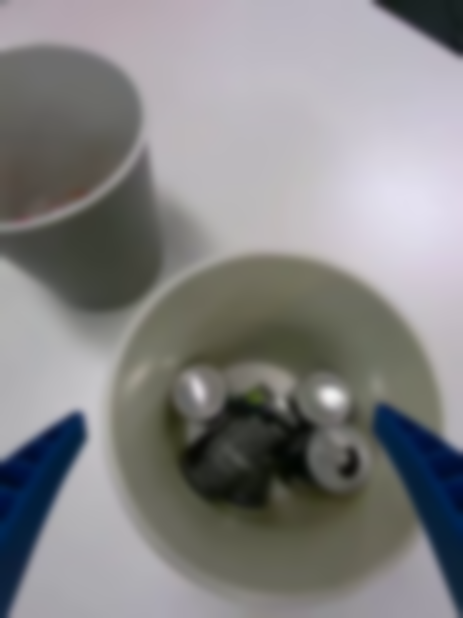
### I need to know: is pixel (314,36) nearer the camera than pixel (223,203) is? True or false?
false

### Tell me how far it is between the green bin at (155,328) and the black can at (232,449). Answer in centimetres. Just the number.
12.9

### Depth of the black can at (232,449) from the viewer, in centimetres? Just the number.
32.1

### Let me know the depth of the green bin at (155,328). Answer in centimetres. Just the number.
26.8

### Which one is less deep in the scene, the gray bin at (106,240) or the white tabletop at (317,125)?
gray bin

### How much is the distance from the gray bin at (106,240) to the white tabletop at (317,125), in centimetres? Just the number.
43.3

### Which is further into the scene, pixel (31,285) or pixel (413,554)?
pixel (31,285)

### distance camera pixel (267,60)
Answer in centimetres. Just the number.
65.1

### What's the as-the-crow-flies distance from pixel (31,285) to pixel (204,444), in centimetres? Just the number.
33.3

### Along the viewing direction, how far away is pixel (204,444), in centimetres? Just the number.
33.0

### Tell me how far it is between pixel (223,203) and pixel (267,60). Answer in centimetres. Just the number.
30.7

